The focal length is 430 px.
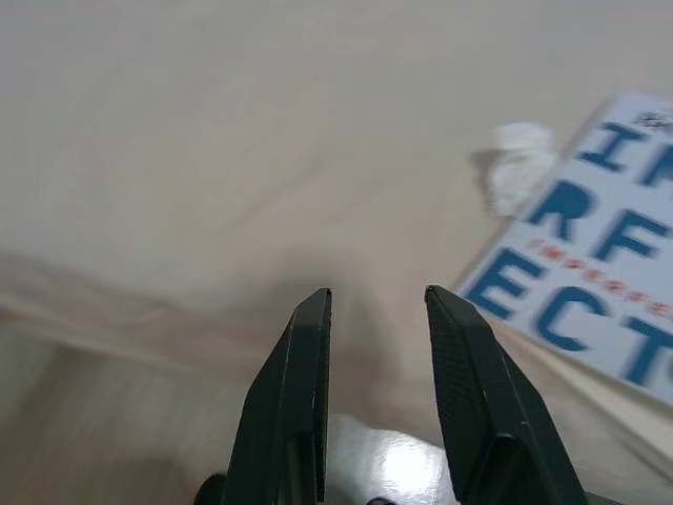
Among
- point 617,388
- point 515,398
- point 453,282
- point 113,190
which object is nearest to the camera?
point 515,398

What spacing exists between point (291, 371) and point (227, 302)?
184 mm

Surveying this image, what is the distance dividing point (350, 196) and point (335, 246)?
0.120ft

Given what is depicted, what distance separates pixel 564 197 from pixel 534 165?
0.026 metres

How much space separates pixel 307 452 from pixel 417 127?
260mm

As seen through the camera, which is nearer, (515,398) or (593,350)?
(515,398)

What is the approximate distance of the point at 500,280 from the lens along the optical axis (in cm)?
22.6

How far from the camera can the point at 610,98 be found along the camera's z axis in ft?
0.958

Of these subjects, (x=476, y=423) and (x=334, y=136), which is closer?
(x=476, y=423)

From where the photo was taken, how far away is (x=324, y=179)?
0.920 ft

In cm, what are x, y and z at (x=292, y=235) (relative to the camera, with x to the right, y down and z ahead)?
(-2.6, -0.8, 26.4)

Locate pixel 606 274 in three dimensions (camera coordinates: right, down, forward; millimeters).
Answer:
(137, 13, 216)

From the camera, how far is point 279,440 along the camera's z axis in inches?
2.60

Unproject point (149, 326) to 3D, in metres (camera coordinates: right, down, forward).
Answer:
(-0.112, 0.048, 0.259)

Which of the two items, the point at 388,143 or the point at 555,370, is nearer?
the point at 555,370

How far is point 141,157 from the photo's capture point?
11.73 inches

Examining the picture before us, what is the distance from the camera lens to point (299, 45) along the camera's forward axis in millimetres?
338

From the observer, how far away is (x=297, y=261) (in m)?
0.256

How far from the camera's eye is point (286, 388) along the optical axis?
75mm

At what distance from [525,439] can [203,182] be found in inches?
10.18

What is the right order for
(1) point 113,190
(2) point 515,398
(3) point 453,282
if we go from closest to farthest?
(2) point 515,398 → (3) point 453,282 → (1) point 113,190

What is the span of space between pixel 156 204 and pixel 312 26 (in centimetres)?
19.1

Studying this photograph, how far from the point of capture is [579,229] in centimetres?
23.3
